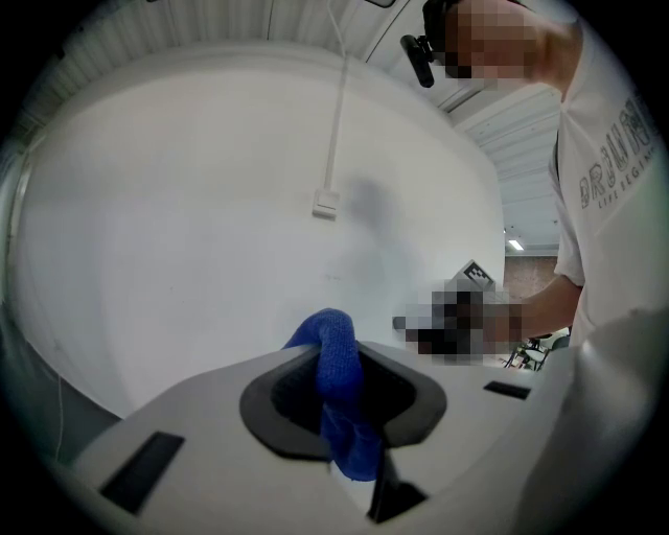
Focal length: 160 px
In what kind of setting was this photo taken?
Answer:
Indoors, beside a white wall
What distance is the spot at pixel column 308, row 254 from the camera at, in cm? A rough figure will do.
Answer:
54cm, roughly.
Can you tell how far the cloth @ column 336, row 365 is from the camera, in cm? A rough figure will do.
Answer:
About 8cm.
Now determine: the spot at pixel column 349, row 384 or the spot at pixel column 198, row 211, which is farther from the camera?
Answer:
The spot at pixel column 198, row 211, it's more distant.
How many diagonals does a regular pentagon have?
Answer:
A regular pentagon has five diagonals.
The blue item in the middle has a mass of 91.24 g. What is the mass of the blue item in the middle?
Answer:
91.24 g
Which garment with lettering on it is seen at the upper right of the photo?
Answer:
Shirt
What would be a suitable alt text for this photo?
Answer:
A fisheye view of a blue cloth held in a gripper, with a person standing to the right.
